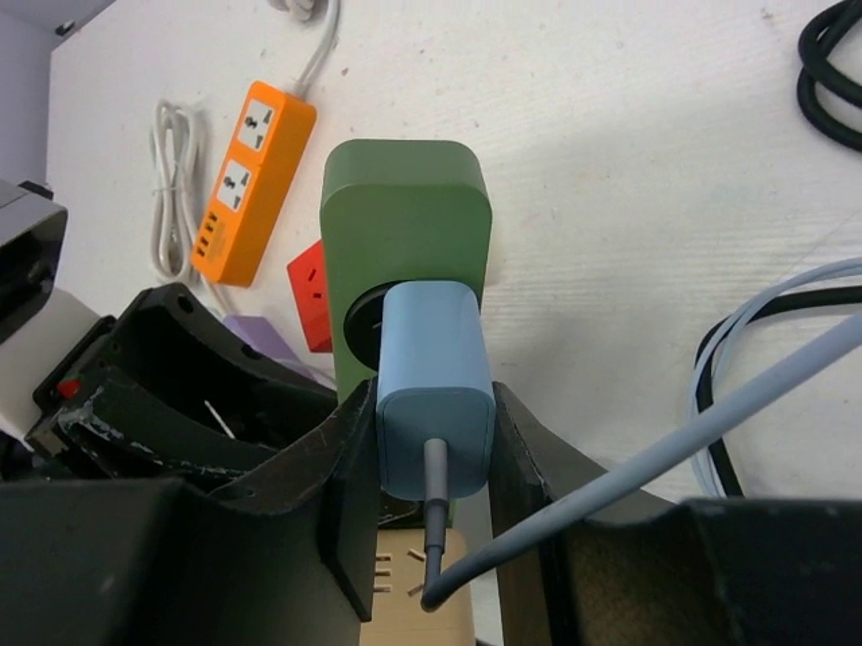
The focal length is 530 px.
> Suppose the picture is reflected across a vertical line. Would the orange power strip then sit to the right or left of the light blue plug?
right
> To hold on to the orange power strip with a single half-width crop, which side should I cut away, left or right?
right
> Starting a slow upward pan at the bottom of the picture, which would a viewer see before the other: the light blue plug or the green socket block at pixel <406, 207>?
the light blue plug
